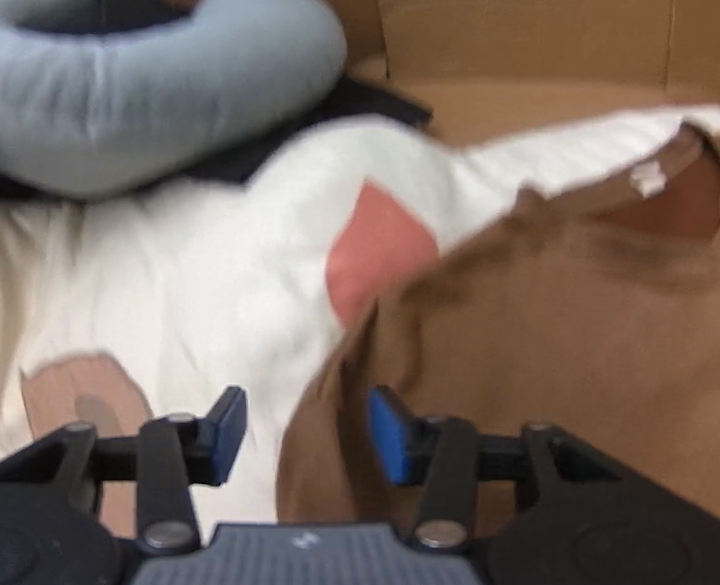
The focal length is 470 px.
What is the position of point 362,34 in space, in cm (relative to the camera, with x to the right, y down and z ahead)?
(0.8, -23.1, 37.0)

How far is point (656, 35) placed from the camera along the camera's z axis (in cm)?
31.5

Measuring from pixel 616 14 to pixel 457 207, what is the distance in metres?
0.282

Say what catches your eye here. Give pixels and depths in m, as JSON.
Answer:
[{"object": "cream cover", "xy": [159, 283], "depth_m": 0.192}]

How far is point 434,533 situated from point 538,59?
416mm

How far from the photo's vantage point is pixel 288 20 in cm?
22.6

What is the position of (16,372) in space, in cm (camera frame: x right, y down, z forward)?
(-16.5, 4.0, 17.7)

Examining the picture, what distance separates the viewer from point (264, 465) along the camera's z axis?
175 mm

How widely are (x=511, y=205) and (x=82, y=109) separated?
0.718 feet

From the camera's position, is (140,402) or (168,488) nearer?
(168,488)

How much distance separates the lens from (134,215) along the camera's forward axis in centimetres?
21.9

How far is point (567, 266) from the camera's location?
21.9 cm

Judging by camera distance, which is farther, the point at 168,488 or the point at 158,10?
the point at 158,10

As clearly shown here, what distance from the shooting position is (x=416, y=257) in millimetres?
208

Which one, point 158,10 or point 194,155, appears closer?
point 194,155

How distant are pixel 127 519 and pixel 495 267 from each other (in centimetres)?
20.5

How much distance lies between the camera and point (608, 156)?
273mm

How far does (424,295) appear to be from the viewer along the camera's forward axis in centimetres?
19.9
